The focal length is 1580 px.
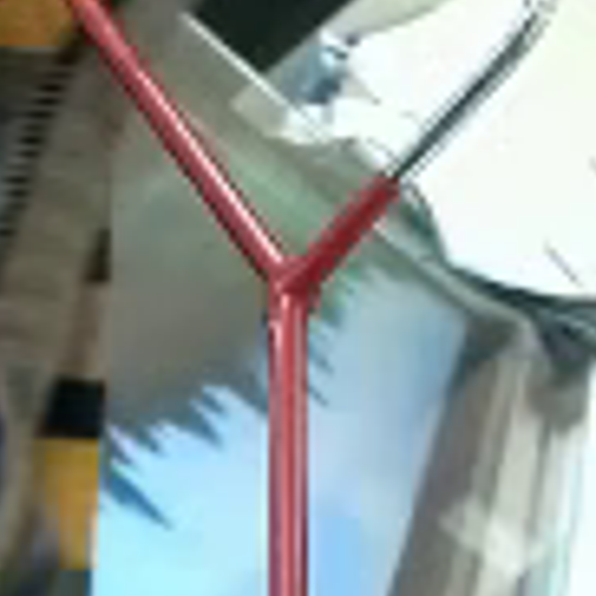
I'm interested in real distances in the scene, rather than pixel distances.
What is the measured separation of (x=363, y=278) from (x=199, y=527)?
0.391 metres

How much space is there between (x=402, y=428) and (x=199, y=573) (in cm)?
30.6

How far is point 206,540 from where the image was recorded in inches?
29.09

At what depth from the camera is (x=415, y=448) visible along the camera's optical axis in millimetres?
988

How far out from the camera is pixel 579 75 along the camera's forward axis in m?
1.529

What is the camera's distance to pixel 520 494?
1.025 m

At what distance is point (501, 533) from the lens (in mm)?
969

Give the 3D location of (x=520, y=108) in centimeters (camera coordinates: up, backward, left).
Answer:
(16.8, -142.3, -19.8)

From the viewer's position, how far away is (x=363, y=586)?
83.1 centimetres

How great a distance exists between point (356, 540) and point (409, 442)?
0.141 m

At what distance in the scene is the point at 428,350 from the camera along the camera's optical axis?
1.106 meters

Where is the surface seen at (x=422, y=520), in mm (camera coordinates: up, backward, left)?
(-132, -928, -74)

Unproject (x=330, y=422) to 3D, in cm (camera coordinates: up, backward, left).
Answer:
(-7.4, -94.0, -2.0)

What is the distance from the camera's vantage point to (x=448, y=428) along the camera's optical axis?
3.414ft

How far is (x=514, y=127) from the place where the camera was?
1381mm
